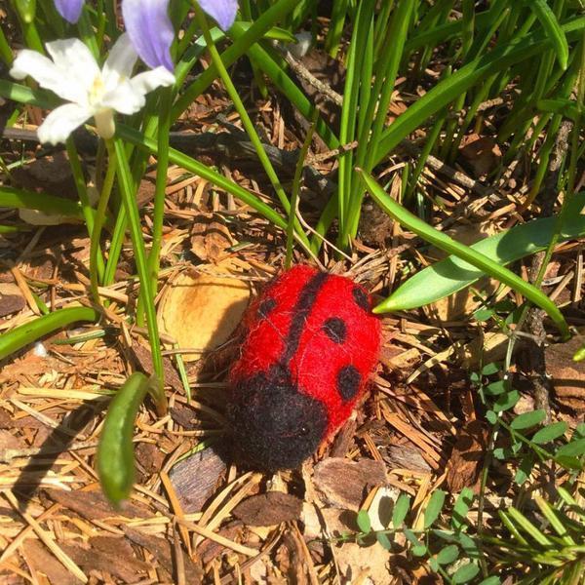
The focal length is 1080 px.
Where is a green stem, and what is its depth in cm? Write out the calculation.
Position in the image: (141, 265)
Edge pixels: (118, 138), (165, 411)
Apparent size = √((165 - 118)² + (411 - 138)²) = 277 px
Actual size ≈ 6.8 cm
Distance = focal length × actual size / apparent size = 1080 × 6.8 / 277 = 26.5 cm
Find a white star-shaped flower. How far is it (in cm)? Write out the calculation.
Position in the image: (88, 84)
Edge pixels: (10, 72), (172, 84)
Apparent size = √((172 - 10)² + (84 - 72)²) = 162 px
Actual size ≈ 3.4 cm
Distance = focal length × actual size / apparent size = 1080 × 3.4 / 162 = 22.7 cm
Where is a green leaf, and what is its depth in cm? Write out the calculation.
Position in the image: (462, 254)
Edge pixels: (361, 173), (569, 334)
Apparent size = √((569 - 361)² + (334 - 173)²) = 263 px
Actual size ≈ 6.8 cm
Distance = focal length × actual size / apparent size = 1080 × 6.8 / 263 = 27.9 cm
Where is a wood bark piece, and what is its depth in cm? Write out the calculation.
Position in the image: (347, 481)
Edge pixels: (314, 486), (385, 475)
Apparent size = √((385 - 314)² + (486 - 475)²) = 72 px
Actual size ≈ 1.9 cm
Distance = focal length × actual size / apparent size = 1080 × 1.9 / 72 = 28.5 cm
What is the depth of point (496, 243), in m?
0.294
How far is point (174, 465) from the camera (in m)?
0.290
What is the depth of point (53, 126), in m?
0.218
